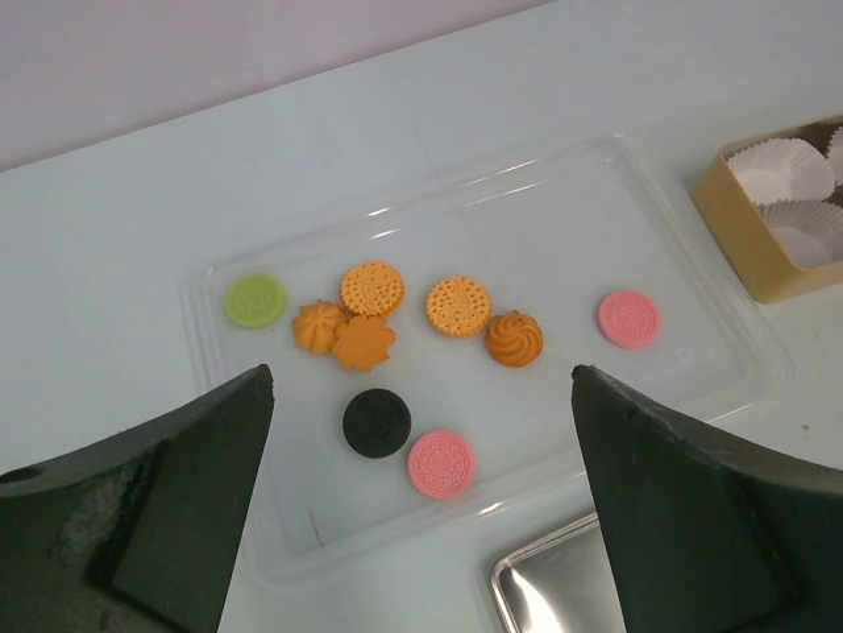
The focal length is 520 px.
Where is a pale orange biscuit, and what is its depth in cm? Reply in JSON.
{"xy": [457, 306], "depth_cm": 37.7}
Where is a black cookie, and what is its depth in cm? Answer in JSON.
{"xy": [376, 418], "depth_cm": 34.4}
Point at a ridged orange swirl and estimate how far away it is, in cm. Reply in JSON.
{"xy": [514, 336], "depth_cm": 36.4}
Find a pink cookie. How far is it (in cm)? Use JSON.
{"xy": [440, 455], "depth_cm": 34.0}
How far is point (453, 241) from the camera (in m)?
0.414
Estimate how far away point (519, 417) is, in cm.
35.7
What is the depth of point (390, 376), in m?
0.370
